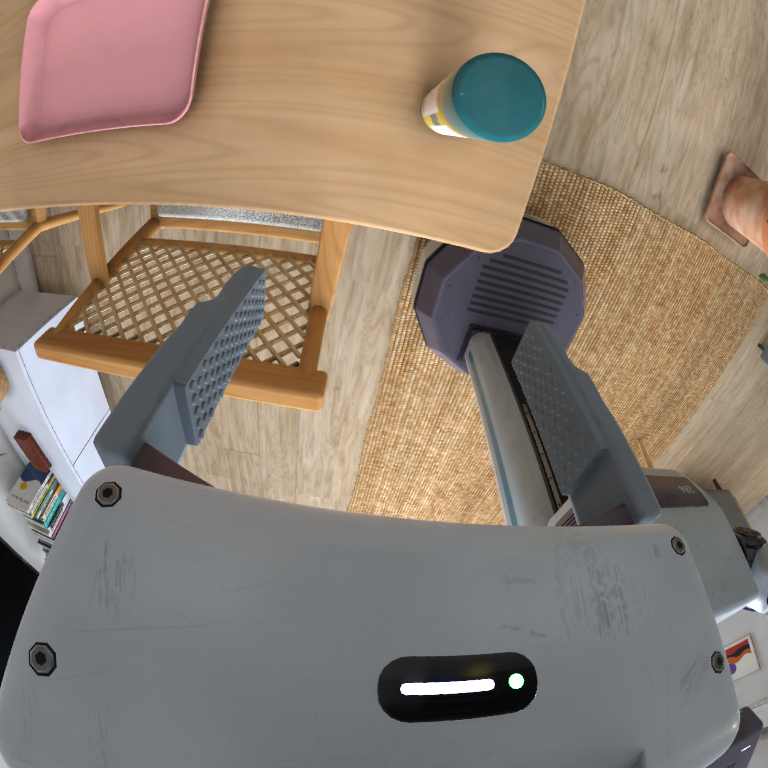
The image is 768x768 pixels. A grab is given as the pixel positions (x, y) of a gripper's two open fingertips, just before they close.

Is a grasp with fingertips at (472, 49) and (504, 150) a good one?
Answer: Yes

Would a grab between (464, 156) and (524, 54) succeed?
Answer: Yes

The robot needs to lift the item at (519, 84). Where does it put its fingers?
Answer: [[467, 45], [504, 155]]

